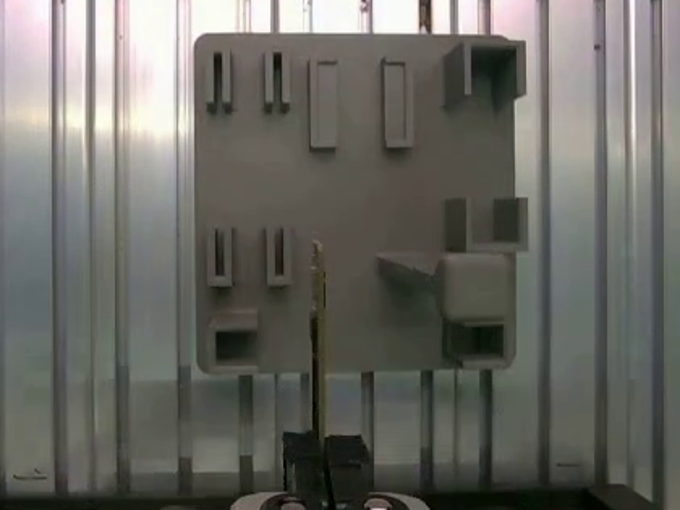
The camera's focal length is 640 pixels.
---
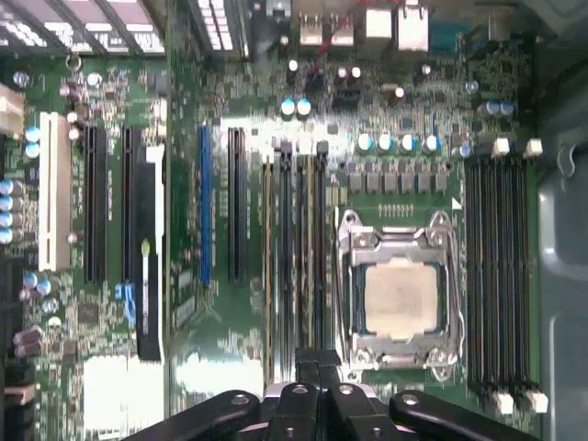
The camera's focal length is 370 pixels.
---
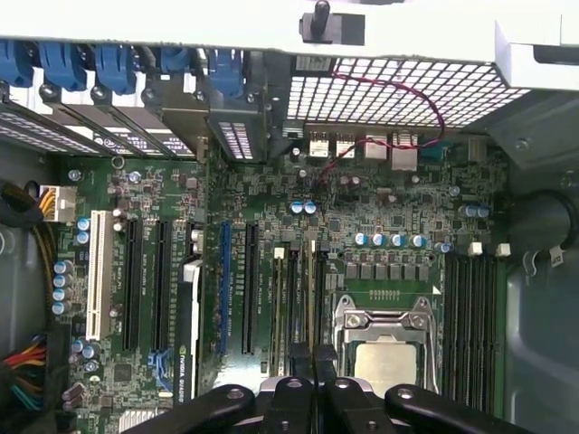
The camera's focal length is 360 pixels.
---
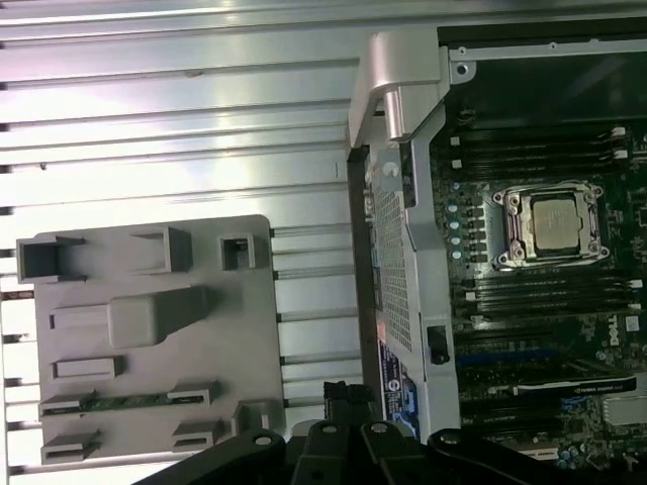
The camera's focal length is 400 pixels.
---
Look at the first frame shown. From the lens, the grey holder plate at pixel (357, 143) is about 41.2cm away.
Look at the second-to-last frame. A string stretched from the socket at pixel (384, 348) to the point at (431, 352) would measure 3.5cm.
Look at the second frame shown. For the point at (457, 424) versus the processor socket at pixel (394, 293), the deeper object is the processor socket at pixel (394, 293).
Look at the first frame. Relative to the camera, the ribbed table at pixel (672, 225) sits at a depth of 45.4cm.
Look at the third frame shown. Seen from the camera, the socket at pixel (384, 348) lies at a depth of 24.9cm.
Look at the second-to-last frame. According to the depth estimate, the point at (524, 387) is 24.3cm from the camera.
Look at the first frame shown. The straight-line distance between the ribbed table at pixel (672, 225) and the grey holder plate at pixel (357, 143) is 22.4cm.
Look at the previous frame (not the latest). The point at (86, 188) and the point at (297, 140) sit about 15.1cm from each other.
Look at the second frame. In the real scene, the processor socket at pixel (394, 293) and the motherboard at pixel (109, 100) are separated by 20.3cm, point to point.
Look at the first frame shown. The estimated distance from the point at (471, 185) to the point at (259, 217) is 13.9cm.
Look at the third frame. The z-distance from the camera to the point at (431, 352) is 25.3cm.
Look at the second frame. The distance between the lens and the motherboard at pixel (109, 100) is 21.4cm.
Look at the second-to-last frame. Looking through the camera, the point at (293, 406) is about 9.3cm away.
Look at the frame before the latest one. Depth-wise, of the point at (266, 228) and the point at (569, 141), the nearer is the point at (569, 141).
